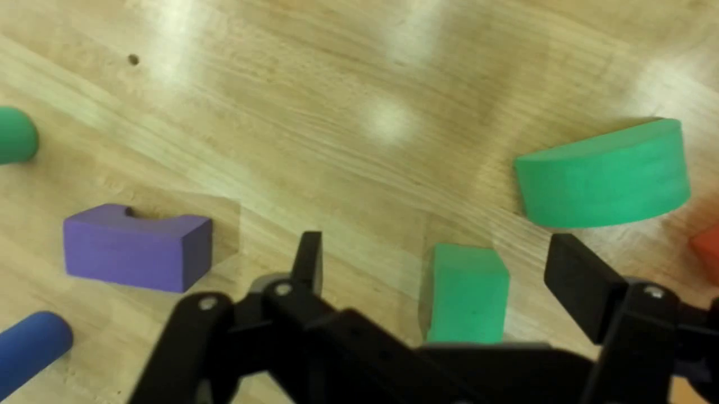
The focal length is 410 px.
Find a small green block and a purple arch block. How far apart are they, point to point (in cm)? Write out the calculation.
Small green block: pixel (470, 298), depth ~ 22.0 cm
Purple arch block: pixel (129, 246), depth ~ 23.7 cm
Gap across the image ~ 19.3 cm
Depth gap = 23.7 - 22.0 = 1.7 cm
Straight-line distance = sqrt(gap across the image**2 + depth gap**2) = sqrt(19.3**2 + 1.7**2) = 19.4 cm
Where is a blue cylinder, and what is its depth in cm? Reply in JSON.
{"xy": [33, 348], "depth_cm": 28.2}
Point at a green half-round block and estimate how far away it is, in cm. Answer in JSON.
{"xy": [604, 174], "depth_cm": 19.3}
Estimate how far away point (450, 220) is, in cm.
24.9
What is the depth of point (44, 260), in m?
0.297
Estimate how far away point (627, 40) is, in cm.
21.3
